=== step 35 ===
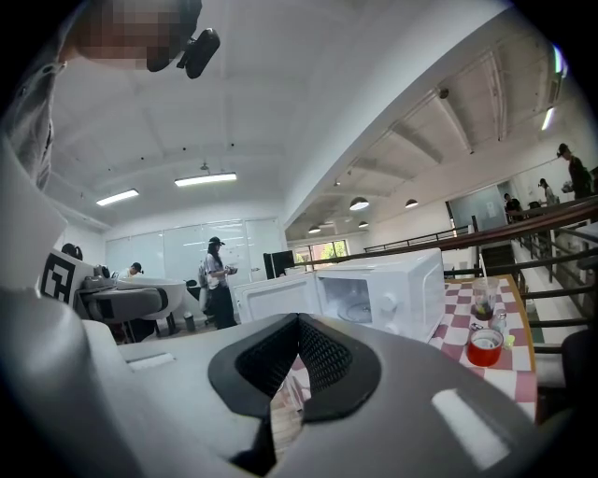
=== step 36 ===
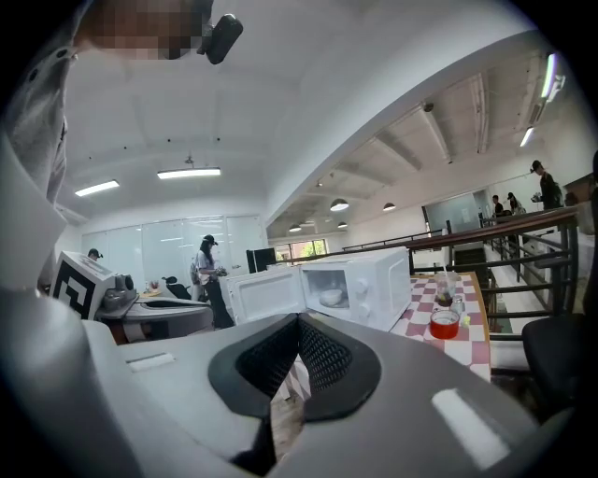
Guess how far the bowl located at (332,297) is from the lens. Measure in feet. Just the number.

1.9

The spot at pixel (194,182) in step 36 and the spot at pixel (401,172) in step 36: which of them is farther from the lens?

spot at pixel (401,172) in step 36

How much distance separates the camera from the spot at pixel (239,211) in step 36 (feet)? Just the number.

11.9

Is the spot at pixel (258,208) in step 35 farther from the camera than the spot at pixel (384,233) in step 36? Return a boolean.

false

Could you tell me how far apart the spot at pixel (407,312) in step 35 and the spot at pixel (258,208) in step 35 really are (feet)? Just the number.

12.9

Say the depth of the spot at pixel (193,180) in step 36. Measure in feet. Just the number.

10.1

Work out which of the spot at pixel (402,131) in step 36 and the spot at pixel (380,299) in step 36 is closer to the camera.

spot at pixel (380,299) in step 36

